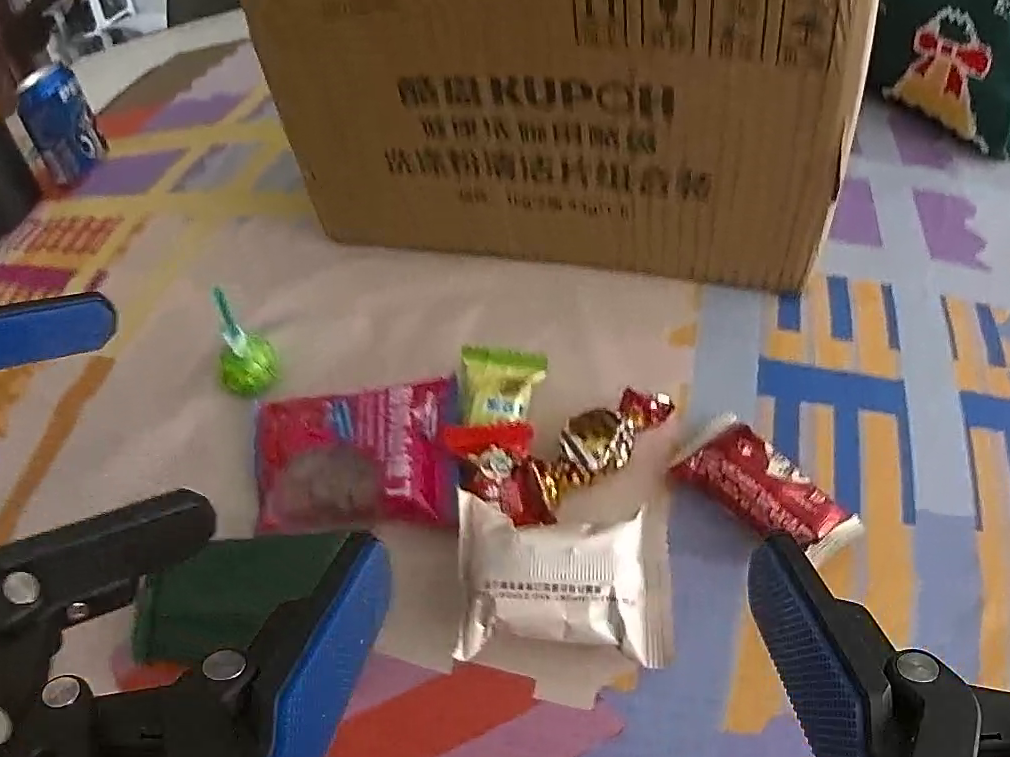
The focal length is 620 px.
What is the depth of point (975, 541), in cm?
17.0
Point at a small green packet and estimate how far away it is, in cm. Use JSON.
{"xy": [497, 376], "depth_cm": 20.6}
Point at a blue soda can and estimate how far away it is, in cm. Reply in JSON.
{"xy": [74, 155], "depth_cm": 36.9}
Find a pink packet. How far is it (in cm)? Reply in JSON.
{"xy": [363, 458], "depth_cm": 19.1}
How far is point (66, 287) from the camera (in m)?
0.295
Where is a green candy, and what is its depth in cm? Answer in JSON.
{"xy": [247, 367], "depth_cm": 21.6}
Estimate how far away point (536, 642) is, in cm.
16.6
